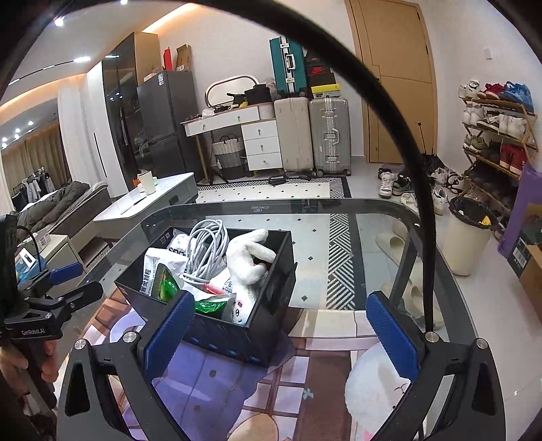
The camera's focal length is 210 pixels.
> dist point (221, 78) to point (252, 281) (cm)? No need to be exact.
257 cm
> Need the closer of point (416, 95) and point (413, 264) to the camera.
Point (413, 264)
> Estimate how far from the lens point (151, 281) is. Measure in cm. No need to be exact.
19 cm
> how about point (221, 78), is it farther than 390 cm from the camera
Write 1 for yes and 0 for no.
0
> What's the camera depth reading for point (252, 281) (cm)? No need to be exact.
17 cm
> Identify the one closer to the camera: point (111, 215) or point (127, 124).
Point (111, 215)
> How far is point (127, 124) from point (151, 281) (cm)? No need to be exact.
299 cm
